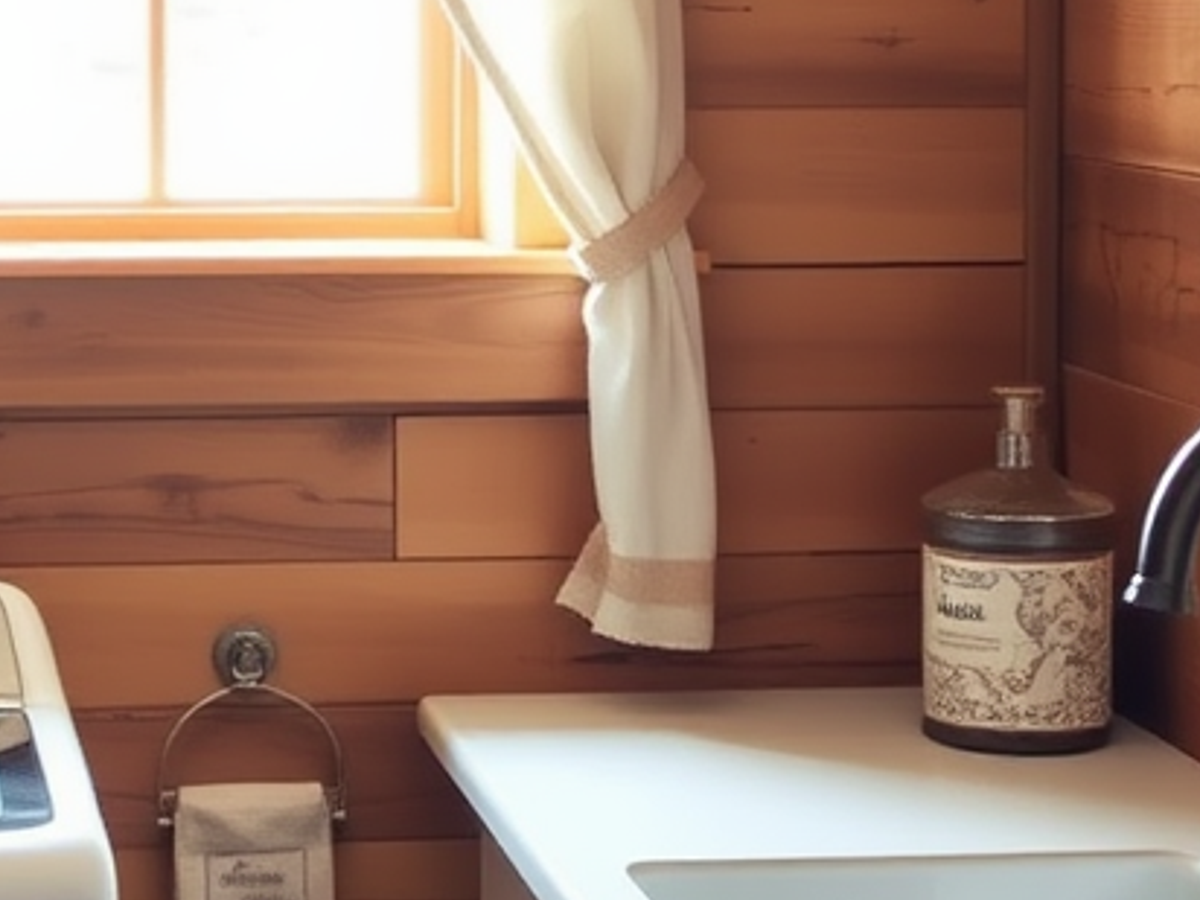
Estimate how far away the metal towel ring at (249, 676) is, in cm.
270.5
